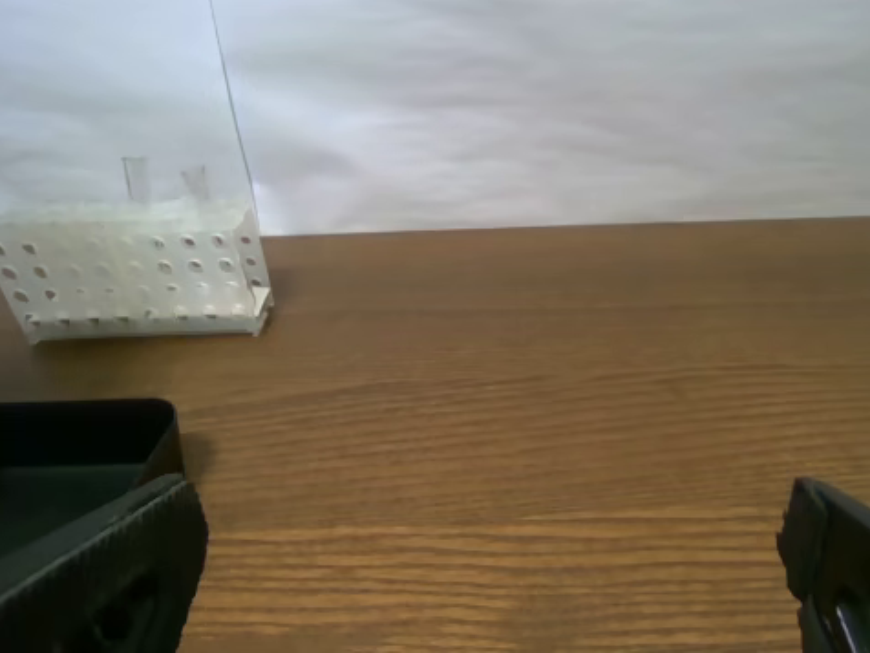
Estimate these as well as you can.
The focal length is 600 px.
**How far is it, along the gripper's heading, from the fingertips to the tray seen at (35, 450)?
(A) 322 millimetres
(B) 34 millimetres
(C) 152 millimetres
(D) 71 millimetres**
(C)

**How far sideways must you move the gripper to be aligned with the rack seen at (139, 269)?
(A) 278 millimetres to the right
(B) 278 millimetres to the left**
(B)

**Side offset from my fingertips to the tray?
(A) 265 millimetres to the left
(B) 265 millimetres to the right**
(A)

